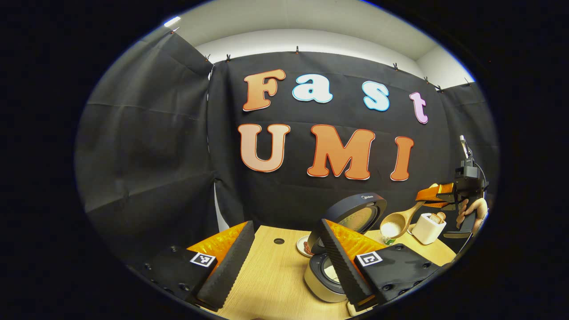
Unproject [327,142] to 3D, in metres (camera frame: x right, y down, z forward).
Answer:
(0.239, -0.131, 0.745)

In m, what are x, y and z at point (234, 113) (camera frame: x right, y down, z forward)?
(-0.326, -0.379, 0.849)

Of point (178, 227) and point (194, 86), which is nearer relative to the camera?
point (178, 227)

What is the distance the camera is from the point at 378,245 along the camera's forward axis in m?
0.077

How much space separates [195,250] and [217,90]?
1097 mm

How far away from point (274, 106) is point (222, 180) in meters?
0.680

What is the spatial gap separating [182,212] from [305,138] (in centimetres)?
85.0

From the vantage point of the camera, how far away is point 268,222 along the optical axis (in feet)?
3.021

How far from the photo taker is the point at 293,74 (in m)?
0.738

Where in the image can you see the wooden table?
[275, 271]

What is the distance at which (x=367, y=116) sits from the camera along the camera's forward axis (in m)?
0.685

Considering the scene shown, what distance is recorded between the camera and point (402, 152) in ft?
2.159

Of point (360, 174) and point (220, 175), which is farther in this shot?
point (220, 175)

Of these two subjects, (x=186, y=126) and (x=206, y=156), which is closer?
(x=186, y=126)

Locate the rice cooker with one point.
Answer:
[322,278]

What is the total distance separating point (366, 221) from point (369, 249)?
39.0cm

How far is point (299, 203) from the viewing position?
2.730ft

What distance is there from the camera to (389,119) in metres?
0.655

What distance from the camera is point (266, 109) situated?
797mm
